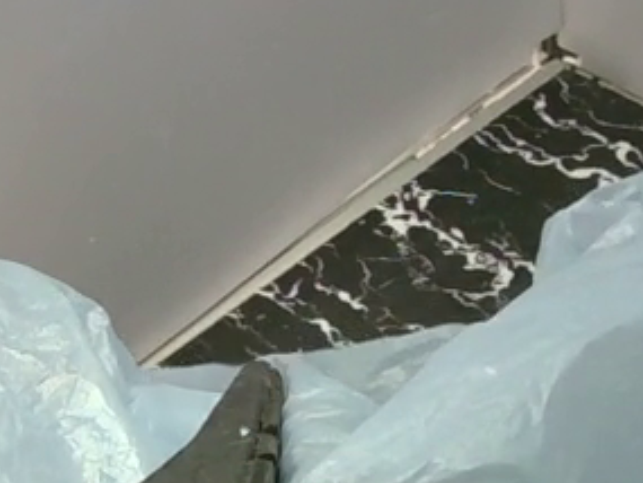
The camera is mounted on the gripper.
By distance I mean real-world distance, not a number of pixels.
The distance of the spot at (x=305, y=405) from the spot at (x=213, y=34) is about 25.9 inches.
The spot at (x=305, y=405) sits 4.9 inches from the camera.
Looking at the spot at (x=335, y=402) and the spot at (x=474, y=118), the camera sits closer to the spot at (x=335, y=402).
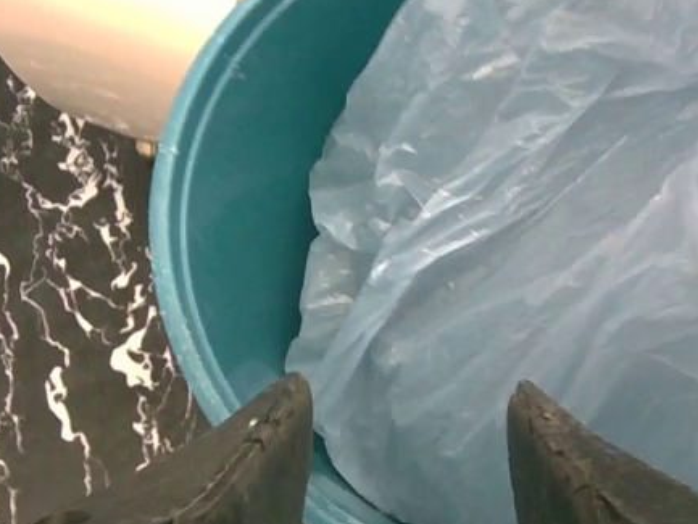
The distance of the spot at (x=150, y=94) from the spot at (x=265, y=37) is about 5.8 inches.
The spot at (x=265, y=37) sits 9.7 inches from the camera.
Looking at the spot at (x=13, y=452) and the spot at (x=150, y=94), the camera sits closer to the spot at (x=150, y=94).
